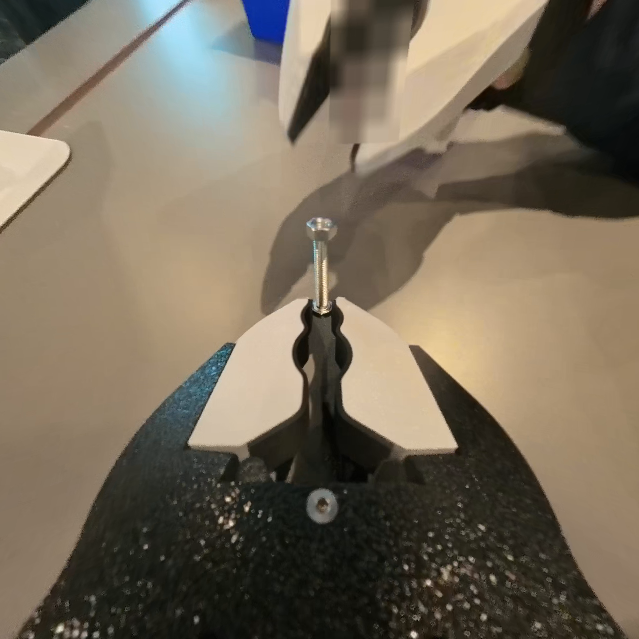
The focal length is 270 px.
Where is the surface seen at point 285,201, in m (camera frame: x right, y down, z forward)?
(-0.027, -0.093, 0.212)

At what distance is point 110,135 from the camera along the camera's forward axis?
0.878 feet

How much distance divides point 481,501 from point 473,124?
28.8cm

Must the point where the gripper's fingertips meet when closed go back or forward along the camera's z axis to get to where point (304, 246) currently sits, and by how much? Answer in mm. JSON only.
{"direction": "forward", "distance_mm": 49}

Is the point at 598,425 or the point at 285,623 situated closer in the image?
the point at 285,623

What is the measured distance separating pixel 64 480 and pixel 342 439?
0.164m

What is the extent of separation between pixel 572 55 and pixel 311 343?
8.46 inches

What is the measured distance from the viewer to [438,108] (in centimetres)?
7.5

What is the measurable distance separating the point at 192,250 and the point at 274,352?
14.8cm

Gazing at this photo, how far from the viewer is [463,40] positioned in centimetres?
6.8

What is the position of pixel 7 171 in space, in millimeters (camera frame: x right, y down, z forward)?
(-291, -138, 250)

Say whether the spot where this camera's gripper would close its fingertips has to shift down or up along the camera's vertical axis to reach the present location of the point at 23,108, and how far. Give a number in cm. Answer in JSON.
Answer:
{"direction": "up", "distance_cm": 23.0}

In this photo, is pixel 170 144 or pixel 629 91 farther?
pixel 170 144

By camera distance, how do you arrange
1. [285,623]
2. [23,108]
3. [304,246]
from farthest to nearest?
[23,108], [304,246], [285,623]

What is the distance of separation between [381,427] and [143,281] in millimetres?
195

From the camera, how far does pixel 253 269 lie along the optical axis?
0.188 m

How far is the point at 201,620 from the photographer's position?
1.48 inches

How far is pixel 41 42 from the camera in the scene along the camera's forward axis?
37.3 cm

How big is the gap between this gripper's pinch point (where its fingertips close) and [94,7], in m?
0.641

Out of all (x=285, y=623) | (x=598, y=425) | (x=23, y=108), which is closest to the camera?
(x=285, y=623)

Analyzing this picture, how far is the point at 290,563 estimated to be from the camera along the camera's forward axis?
0.043 m

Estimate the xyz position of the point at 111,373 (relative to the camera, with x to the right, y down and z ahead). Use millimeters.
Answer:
(-127, 33, 164)

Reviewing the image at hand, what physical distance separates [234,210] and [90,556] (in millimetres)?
211

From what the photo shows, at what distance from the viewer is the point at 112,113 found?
0.933 feet

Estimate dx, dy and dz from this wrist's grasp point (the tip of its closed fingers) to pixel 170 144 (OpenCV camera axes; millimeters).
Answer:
(-142, -157, 110)

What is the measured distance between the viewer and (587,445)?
129 mm

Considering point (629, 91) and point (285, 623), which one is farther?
point (629, 91)
